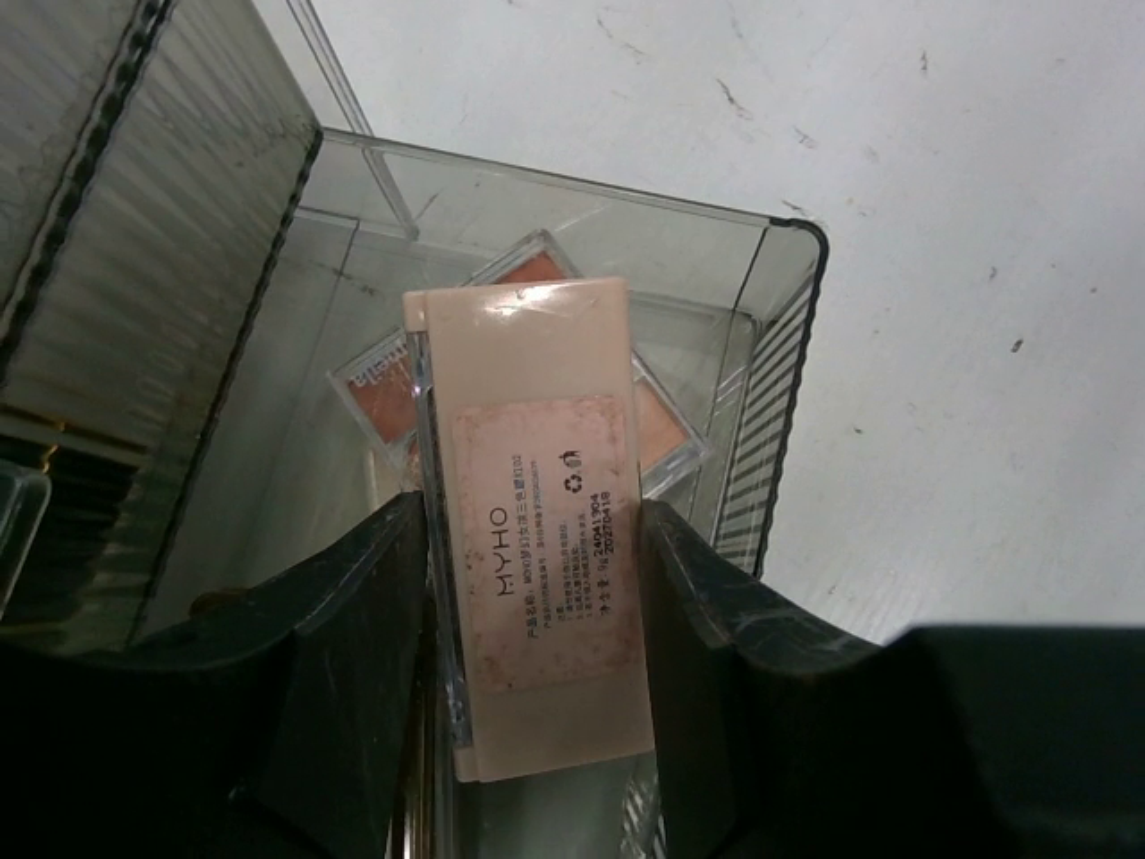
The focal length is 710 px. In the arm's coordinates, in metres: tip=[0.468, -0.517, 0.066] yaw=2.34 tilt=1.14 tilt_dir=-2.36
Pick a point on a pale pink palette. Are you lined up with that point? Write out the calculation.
Pale pink palette: pixel (532, 358)
Where the gripper would land if lowered straight down: (533, 515)
Gap right in the image ≈ 0.001 m
Gap up in the image ≈ 0.027 m
Image right, in the arm's axes = (cos(yaw), sin(yaw)) = (cos(2.34), sin(2.34)) = (-0.696, 0.718)
Image up, in the arm's axes = (-sin(yaw), cos(yaw)) = (-0.718, -0.696)
Move = gap right × image right + gap up × image up = 0.001 × (-0.696, 0.718) + 0.027 × (-0.718, -0.696) = (-0.020, -0.018) m
Goal = tip + move = (0.468, -0.517) + (-0.020, -0.018) = (0.448, -0.535) m
Distance to move = √((-0.020)² + (-0.018)²) = 0.027 m
Lined up (within 0.02 m)? 0.027 ≥ 0.02, so no
